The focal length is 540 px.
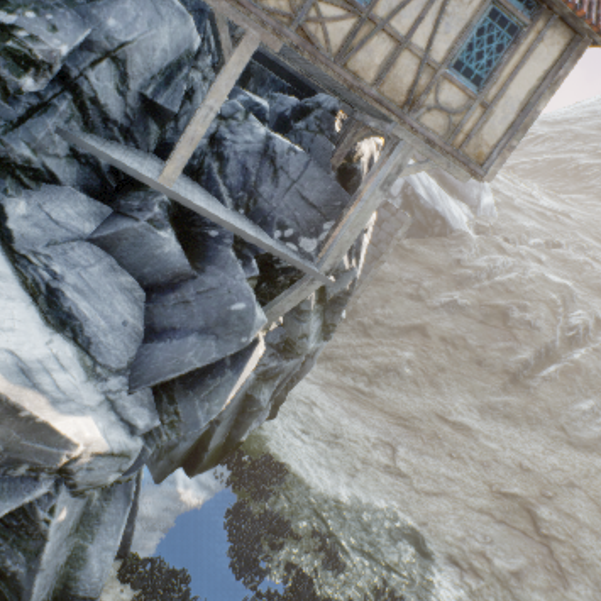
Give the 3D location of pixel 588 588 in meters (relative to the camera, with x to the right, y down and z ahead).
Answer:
(8.69, 8.51, 17.64)

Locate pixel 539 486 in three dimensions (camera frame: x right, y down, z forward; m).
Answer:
(8.72, 6.62, 20.85)

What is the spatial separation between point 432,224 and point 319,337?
76.1ft

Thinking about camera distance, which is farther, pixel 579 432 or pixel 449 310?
pixel 449 310

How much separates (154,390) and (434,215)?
29.8 metres

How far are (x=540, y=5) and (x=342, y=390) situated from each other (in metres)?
17.1

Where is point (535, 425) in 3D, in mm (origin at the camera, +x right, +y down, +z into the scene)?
(10369, 5327, 24778)

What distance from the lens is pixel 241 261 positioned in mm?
9752

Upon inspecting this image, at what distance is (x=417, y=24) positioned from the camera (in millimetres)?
8198

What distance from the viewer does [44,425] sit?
23.2 ft

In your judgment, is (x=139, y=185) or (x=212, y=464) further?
(x=212, y=464)

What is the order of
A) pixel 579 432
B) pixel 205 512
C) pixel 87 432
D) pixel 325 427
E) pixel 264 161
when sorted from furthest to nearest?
pixel 579 432 > pixel 325 427 > pixel 205 512 > pixel 264 161 > pixel 87 432

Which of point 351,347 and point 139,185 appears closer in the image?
point 139,185

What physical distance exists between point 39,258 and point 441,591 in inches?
520

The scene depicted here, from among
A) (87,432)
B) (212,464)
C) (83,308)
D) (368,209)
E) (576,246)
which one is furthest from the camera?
(576,246)

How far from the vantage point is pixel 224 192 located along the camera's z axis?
10249 mm

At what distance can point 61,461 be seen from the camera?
25.3 feet

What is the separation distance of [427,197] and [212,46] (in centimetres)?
2621

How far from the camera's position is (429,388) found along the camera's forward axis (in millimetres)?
24993

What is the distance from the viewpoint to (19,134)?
7.76m

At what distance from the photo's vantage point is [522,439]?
931 inches

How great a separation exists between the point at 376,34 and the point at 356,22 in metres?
0.38

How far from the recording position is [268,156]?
10751 millimetres
